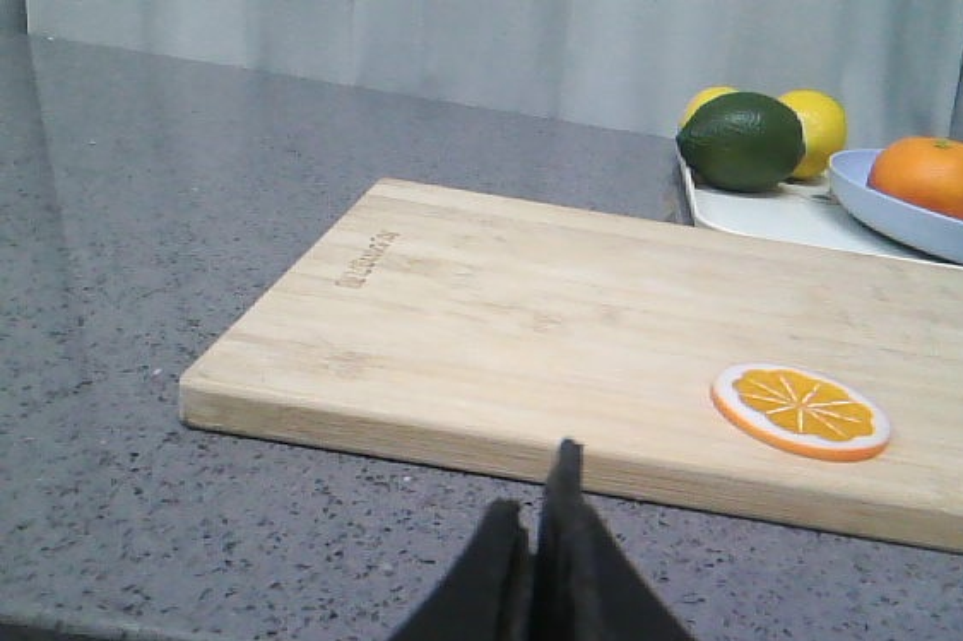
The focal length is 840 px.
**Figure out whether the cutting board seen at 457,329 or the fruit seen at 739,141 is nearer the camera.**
The cutting board

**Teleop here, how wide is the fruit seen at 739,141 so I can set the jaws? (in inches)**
3.0in

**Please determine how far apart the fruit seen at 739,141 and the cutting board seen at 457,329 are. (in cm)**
33.4cm

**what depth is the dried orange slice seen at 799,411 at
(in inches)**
10.9in

